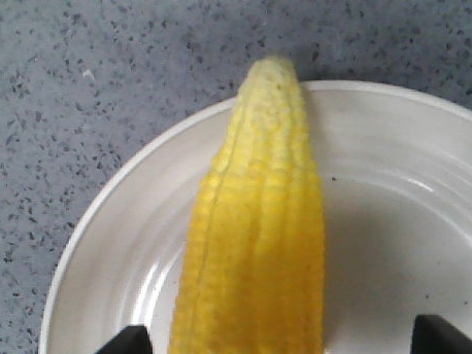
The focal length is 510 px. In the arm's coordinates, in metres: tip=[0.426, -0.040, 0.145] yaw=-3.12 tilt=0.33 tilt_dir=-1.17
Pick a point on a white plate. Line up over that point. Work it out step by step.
White plate: pixel (453, 223)
Spot straight below the gripper: (288, 333)
Gap right in the image ≈ 0.053 m
Gap up in the image ≈ 0.028 m
Image right, in the arm's axes = (cos(yaw), sin(yaw)) = (cos(-3.12), sin(-3.12)) = (-1.000, -0.022)
Image up, in the arm's axes = (-sin(yaw), cos(yaw)) = (0.022, -1.000)
Move = gap right × image right + gap up × image up = 0.053 × (-1.000, -0.022) + 0.028 × (0.022, -1.000) = (-0.052, -0.029) m
Target = tip + move = (0.426, -0.040) + (-0.052, -0.029) = (0.374, -0.069) m
Length of the move = √((-0.052)² + (-0.029)²) = 0.060 m
Lined up before the move (within 0.02 m)? 0.060 ≥ 0.02, so no
